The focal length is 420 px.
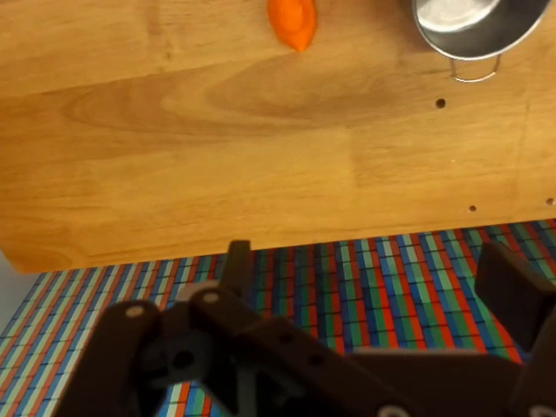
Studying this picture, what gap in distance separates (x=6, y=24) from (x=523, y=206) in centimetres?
53.1

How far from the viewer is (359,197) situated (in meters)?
0.458

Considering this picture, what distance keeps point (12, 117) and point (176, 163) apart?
163mm

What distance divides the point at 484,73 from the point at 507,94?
0.032 m

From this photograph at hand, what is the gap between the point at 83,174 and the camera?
45.8 centimetres

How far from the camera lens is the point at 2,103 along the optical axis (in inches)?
16.36

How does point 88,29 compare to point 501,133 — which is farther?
point 501,133

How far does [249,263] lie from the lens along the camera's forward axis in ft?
0.462

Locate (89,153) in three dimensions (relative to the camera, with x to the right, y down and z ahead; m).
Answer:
(-0.195, -0.057, 0.444)

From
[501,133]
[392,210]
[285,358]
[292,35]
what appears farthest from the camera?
[392,210]

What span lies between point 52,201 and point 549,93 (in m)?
0.517

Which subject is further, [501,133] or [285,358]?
[501,133]

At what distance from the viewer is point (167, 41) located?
0.375m

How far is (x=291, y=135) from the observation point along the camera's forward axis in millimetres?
421

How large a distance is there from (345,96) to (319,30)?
0.063 metres

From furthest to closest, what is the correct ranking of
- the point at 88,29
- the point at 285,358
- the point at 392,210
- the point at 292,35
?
the point at 392,210
the point at 88,29
the point at 292,35
the point at 285,358

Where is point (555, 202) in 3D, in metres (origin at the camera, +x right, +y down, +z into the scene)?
(0.297, -0.006, 0.451)

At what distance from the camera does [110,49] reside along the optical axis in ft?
1.251

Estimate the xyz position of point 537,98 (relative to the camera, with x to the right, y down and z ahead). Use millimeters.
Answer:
(239, -101, 389)

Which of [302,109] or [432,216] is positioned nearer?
[302,109]

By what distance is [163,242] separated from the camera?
0.508 metres

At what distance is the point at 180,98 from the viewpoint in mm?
404

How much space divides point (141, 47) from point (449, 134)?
298 millimetres
